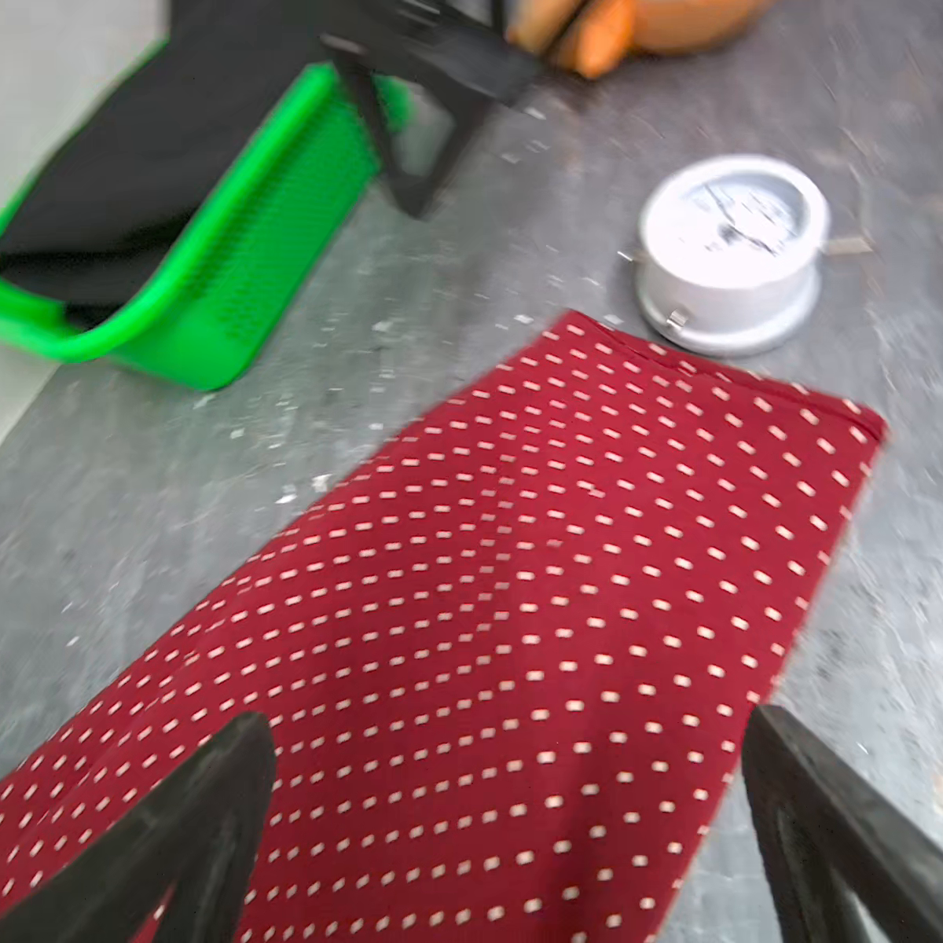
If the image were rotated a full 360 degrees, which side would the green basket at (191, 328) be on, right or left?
left

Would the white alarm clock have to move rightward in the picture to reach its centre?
no

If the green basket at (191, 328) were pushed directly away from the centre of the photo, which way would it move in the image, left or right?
left

